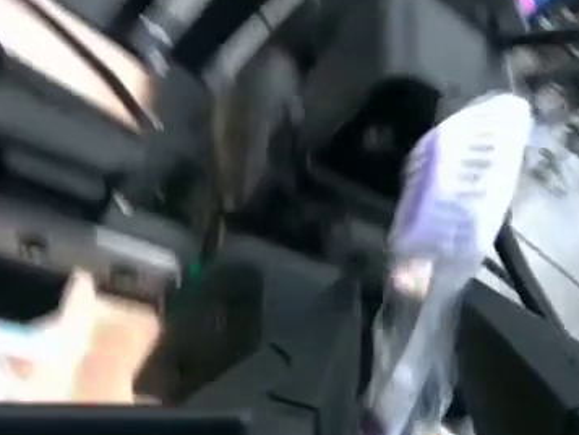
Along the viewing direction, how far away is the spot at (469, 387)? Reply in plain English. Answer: Seen from the camera, the spot at (469, 387) lies at a depth of 9.0 cm.
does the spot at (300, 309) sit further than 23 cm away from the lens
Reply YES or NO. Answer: NO
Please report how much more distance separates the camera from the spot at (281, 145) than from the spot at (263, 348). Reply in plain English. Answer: The spot at (281, 145) is farther from the camera than the spot at (263, 348) by 9.4 cm.
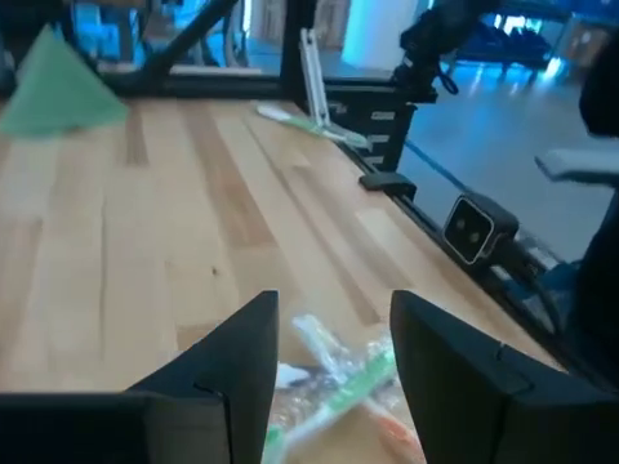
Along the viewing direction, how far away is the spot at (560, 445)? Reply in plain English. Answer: Seen from the camera, the spot at (560, 445) lies at a depth of 4.8 cm.
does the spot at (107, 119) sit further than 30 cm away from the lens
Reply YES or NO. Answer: YES
